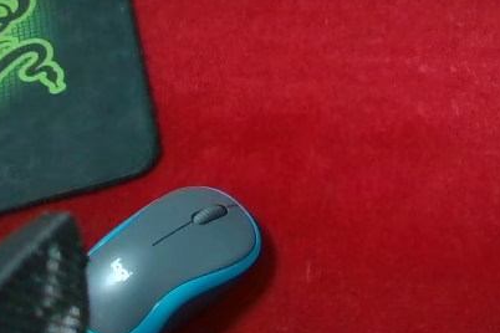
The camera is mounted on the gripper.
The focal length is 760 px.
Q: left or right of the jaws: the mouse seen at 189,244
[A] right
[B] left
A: [B] left
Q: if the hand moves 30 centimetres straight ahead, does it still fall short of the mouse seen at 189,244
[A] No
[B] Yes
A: [A] No
